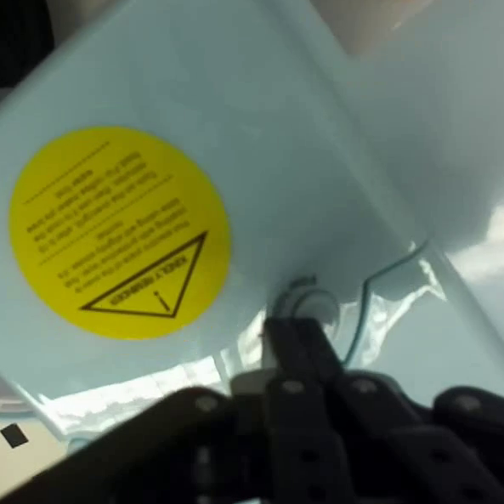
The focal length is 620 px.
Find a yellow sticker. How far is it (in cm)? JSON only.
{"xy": [119, 231], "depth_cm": 17.5}
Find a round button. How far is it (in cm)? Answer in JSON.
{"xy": [317, 303], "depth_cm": 17.2}
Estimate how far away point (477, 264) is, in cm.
16.5
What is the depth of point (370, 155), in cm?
15.7
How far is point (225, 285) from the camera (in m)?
0.176
